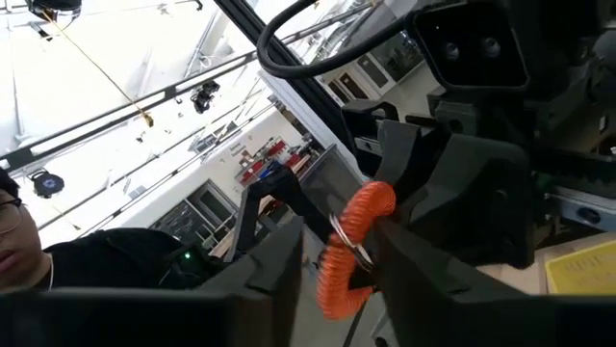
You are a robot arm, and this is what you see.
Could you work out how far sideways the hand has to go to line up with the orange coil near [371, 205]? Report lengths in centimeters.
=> Probably 1.1 cm right.
